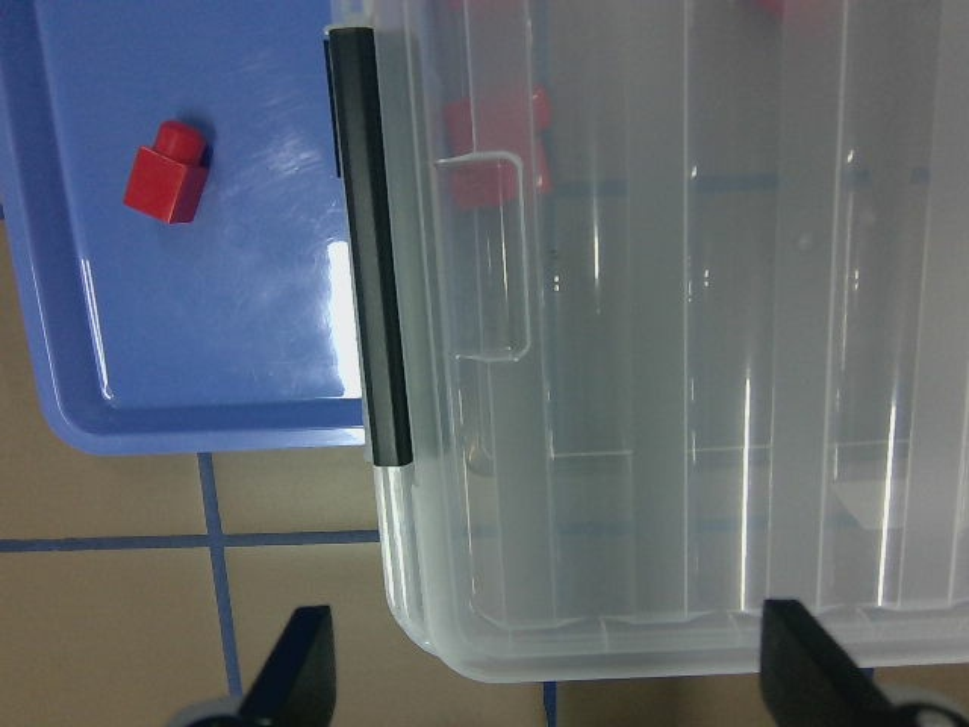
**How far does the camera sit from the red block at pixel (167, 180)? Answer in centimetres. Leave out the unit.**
42.0

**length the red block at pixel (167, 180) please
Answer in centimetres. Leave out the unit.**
5.9

